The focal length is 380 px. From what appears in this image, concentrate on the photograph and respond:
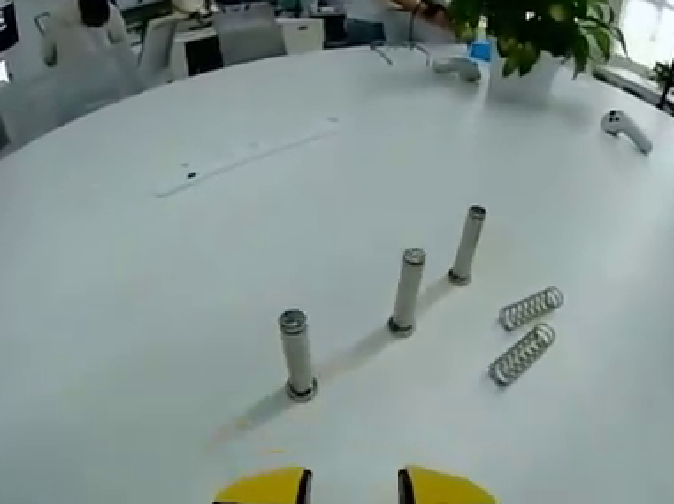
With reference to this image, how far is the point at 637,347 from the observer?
0.200 metres

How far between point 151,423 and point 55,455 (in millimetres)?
71

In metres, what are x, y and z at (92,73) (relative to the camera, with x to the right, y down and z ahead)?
(-0.715, -0.547, 0.838)

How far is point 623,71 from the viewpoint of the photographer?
2688 millimetres

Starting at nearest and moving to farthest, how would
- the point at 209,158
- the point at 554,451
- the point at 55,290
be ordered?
the point at 554,451
the point at 55,290
the point at 209,158

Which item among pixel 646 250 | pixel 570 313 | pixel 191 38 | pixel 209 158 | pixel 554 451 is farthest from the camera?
pixel 191 38

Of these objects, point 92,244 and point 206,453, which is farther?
point 92,244

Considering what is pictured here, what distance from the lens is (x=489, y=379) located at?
0.191 metres

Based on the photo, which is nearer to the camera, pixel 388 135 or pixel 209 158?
pixel 209 158

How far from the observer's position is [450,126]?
0.508 meters

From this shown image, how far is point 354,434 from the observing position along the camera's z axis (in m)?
0.169

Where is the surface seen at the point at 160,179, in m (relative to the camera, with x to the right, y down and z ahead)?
(-0.200, -0.086, 0.387)

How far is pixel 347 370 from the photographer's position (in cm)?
19.9

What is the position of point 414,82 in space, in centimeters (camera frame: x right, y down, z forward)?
(15.8, -36.5, 72.8)

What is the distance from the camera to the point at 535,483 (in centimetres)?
14.0

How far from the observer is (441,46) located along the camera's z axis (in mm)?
1272

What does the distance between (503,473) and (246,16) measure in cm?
251.9

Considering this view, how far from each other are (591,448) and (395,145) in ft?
1.238

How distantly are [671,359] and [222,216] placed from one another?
0.390 m

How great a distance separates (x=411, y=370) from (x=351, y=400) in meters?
0.039

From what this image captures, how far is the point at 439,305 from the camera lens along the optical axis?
0.236 meters

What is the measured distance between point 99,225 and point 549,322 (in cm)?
40.4

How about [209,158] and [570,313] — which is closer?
[570,313]
